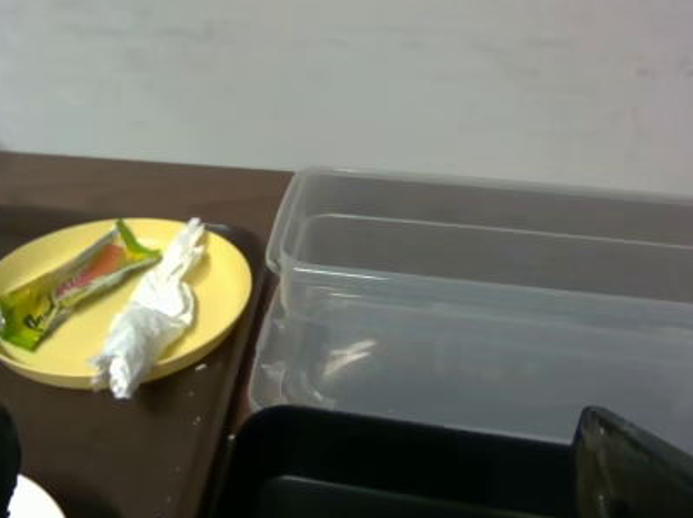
If someone looks at this photo as it is, which side, right or left, should they search for the tub at pixel (x=534, y=304)?
a) left
b) right
Answer:
b
Assuming grippers parked at each side edge of the image and the closer one picks things up, will the right gripper pick up the tub at pixel (x=534, y=304)?
a) no
b) yes
Answer:
b
